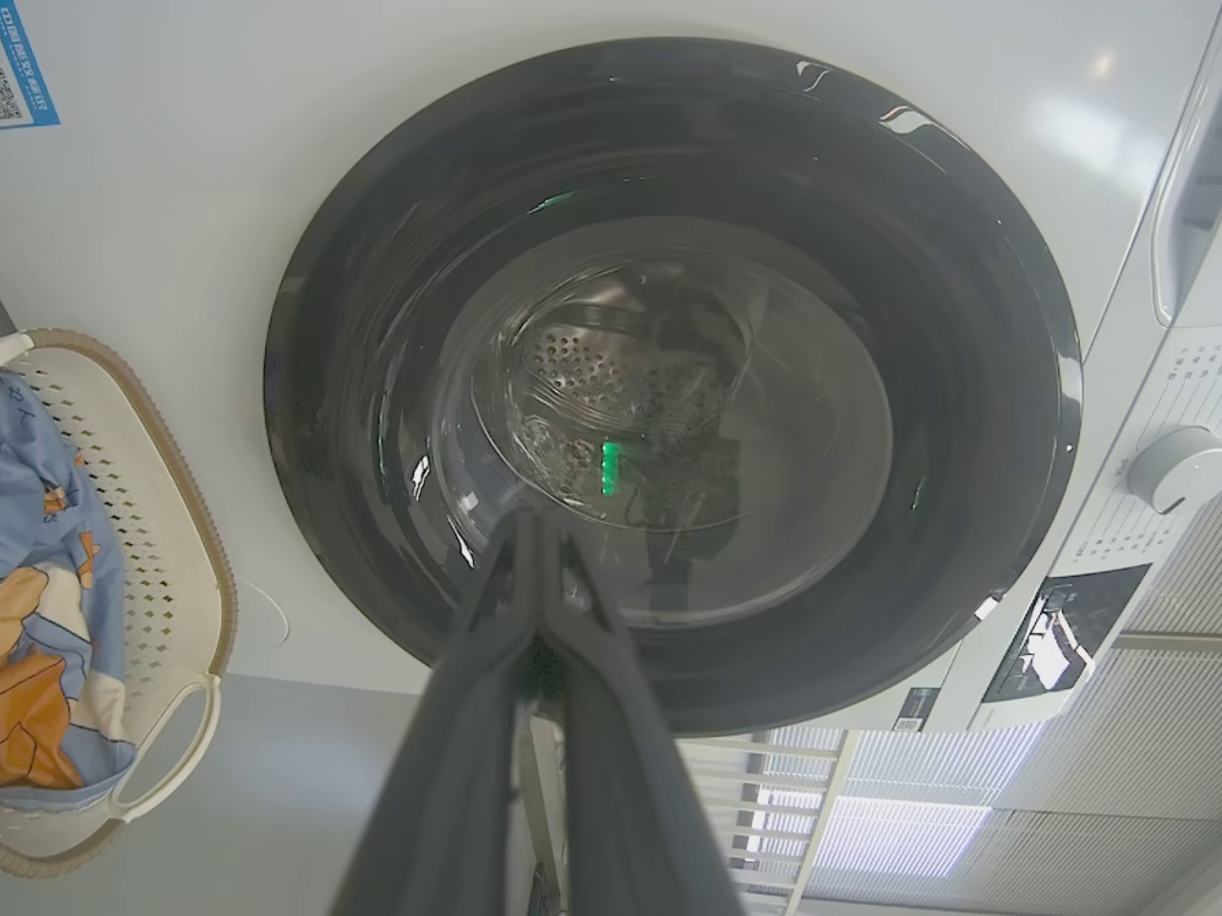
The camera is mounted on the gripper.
Say the depth of the white knob. Answer in m. A rough figure will do. Answer in JSON.
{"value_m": 0.37}
How far should the jaws open to grab the white knob in m? A rough figure will do. Answer in JSON.
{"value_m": 0.05}
